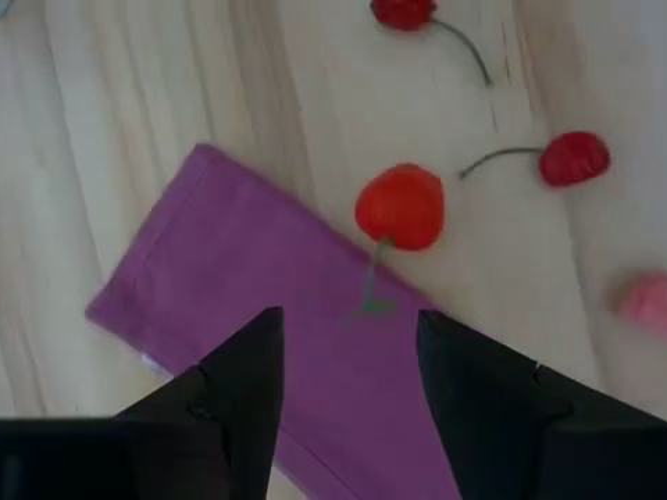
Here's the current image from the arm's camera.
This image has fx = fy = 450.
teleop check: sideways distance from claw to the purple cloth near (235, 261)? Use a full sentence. The lateral move that lines the hand up with the purple cloth near (235, 261) is 0.050 metres left.
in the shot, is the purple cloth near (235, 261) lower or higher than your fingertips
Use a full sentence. The purple cloth near (235, 261) is higher in the shot.
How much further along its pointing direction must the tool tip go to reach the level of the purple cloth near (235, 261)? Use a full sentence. Along the tool axis, the purple cloth near (235, 261) sits beyond the tool tip by 0.126 metres.
